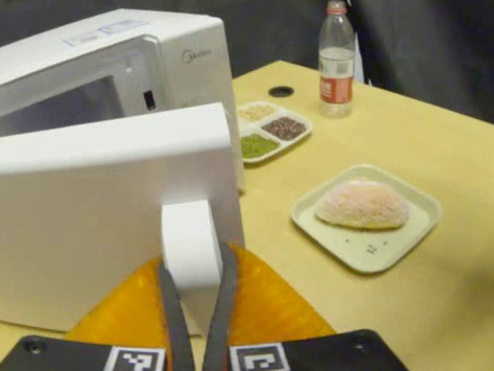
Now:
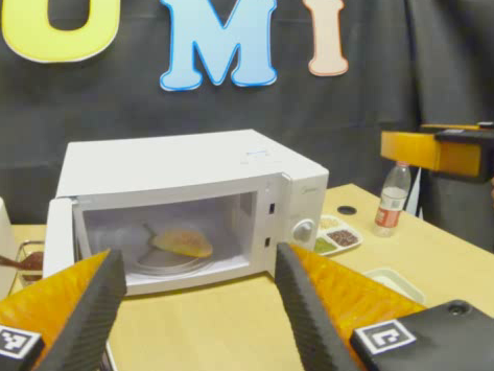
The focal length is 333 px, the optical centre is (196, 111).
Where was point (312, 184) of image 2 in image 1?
[199, 45]
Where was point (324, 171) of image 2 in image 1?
[214, 23]
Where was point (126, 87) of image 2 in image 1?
out of view
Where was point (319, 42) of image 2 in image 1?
out of view
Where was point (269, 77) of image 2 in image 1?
out of view
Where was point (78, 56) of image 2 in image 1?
out of view
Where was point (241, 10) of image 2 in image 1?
out of view
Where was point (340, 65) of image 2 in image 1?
out of view
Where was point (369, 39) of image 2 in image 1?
out of view
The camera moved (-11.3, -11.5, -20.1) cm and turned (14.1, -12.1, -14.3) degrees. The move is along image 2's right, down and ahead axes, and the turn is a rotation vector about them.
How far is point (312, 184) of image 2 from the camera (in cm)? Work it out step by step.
In image 1: (199, 45)
Lens distortion: too large to triangulate
Estimated depth: about 53.2 cm
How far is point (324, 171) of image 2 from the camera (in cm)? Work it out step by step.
In image 1: (214, 23)
Lens distortion: too large to triangulate
Estimated depth: about 53.9 cm
